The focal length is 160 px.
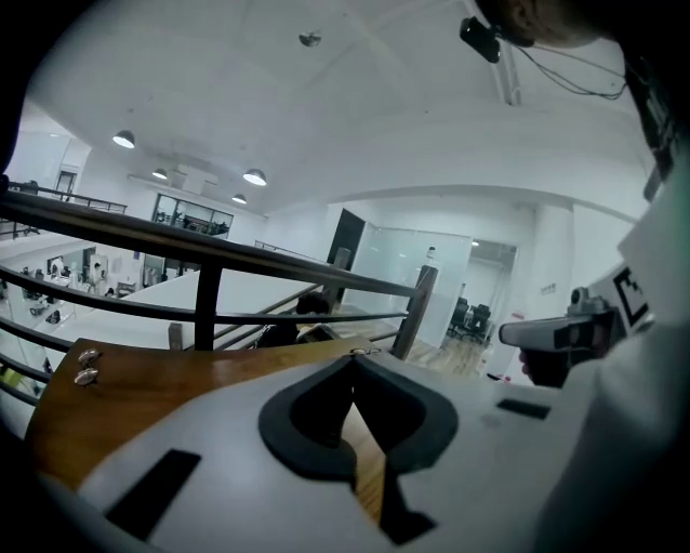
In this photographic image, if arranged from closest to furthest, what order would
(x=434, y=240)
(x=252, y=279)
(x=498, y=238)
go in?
(x=252, y=279), (x=498, y=238), (x=434, y=240)

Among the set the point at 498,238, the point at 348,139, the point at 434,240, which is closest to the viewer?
the point at 498,238

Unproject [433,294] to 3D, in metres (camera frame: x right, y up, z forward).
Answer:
(1.882, -0.396, 3.218)

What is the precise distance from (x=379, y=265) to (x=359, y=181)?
2.350 m

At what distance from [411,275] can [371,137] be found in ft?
9.609

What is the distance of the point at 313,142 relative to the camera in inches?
118.71

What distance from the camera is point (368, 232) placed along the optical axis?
4455 mm

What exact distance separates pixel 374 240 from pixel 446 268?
6.826 ft

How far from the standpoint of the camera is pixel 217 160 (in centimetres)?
355.2

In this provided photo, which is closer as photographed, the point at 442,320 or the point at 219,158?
the point at 442,320

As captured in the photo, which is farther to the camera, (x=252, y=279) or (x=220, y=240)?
(x=252, y=279)

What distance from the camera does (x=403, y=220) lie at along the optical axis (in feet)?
12.325

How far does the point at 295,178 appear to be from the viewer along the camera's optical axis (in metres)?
4.175

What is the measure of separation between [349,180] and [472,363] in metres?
4.050

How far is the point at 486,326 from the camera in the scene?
12.253ft

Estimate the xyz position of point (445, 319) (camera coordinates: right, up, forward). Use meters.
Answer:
(2.032, -0.887, 2.952)

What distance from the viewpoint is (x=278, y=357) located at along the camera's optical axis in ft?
1.449

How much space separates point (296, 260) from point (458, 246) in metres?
3.538

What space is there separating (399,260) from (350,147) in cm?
270.7

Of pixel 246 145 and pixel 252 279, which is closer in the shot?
pixel 252 279

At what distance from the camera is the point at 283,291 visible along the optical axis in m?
2.110

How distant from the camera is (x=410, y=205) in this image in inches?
131.78

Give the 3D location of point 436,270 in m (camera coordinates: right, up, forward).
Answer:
(0.929, 0.066, 1.527)
